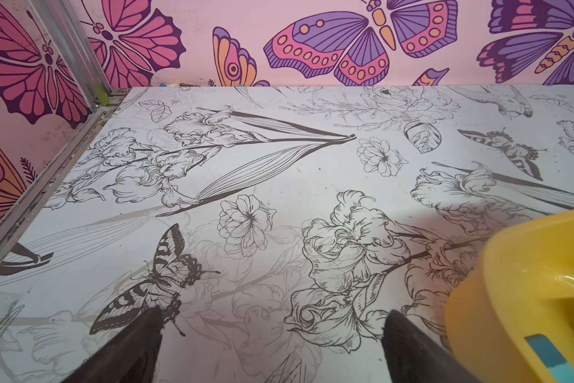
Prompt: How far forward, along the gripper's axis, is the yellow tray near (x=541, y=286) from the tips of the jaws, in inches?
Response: 2.6

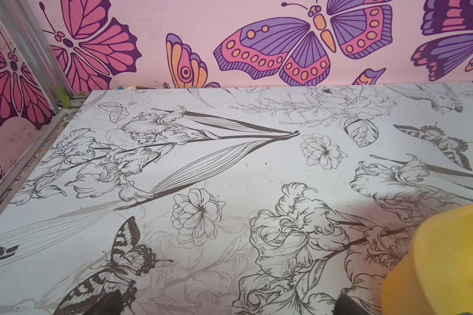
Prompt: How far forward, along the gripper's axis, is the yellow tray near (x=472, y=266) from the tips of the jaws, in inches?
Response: 2.7

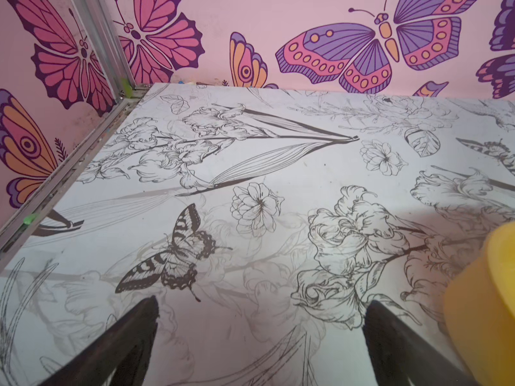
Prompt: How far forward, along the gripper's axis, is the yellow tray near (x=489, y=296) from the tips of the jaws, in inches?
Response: 0.8

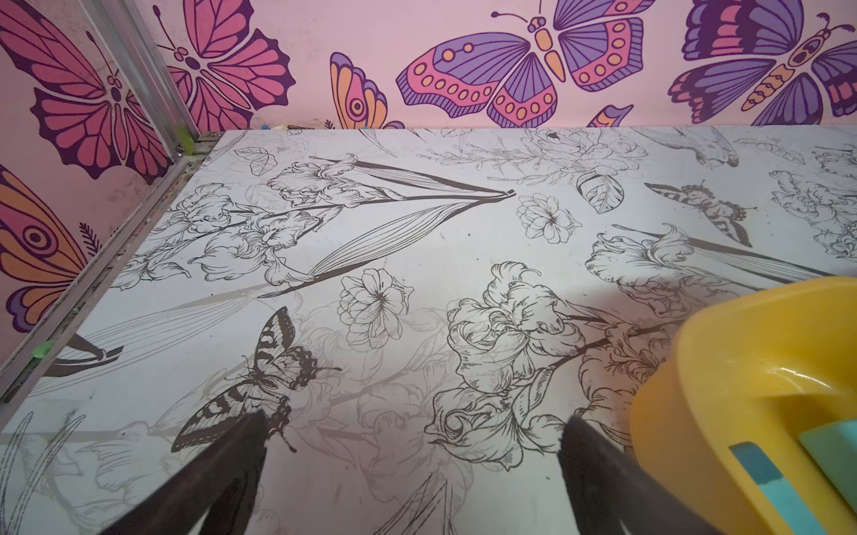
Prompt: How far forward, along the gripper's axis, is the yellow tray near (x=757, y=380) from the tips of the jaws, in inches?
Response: 2.7

